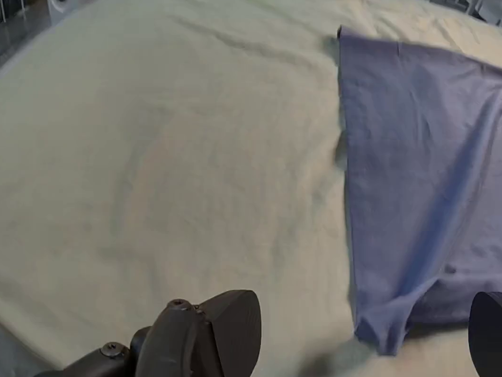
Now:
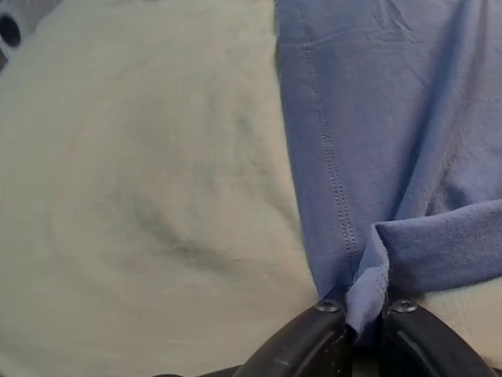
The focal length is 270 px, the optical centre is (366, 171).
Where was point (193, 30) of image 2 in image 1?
[270, 96]
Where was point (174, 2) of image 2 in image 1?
[249, 56]
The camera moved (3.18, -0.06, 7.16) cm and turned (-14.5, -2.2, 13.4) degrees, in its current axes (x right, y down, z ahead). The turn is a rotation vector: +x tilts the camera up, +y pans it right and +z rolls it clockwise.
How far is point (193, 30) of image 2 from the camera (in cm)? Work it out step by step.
In image 1: (270, 96)
Lens distortion: too large to triangulate
Depth ≈ 18.4 cm
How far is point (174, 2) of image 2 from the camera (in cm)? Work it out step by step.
In image 1: (249, 56)
Lens distortion: too large to triangulate
Depth ≈ 21.9 cm
